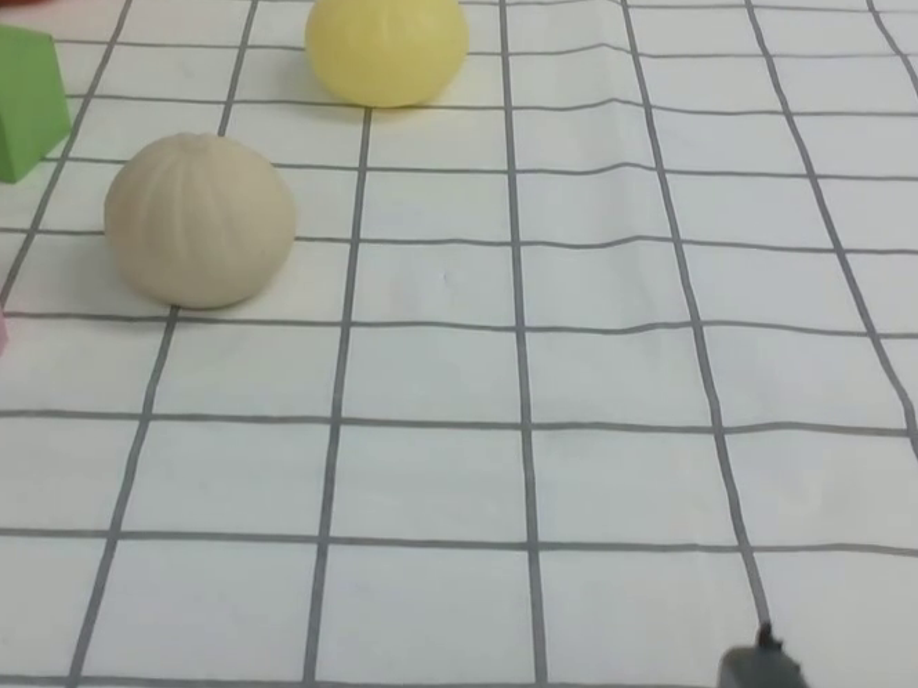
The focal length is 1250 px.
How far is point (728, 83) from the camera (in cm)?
44.5
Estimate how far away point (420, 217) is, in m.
0.384
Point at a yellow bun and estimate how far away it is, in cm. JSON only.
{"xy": [384, 22], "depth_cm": 40.6}
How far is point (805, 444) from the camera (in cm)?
31.1
